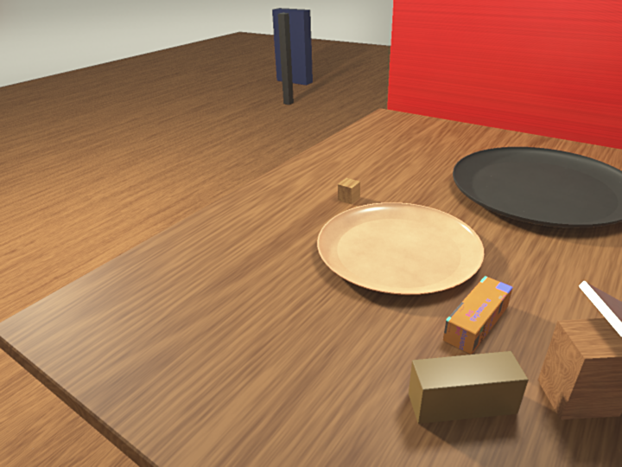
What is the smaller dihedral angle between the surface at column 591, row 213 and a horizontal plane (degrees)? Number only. 0
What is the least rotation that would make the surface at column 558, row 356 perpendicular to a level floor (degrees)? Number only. 0
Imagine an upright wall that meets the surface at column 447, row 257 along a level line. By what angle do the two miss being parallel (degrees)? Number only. 90
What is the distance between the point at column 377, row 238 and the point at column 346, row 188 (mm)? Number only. 119
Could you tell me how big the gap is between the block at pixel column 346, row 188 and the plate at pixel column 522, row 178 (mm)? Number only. 153
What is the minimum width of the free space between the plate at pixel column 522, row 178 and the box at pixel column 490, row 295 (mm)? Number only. 168
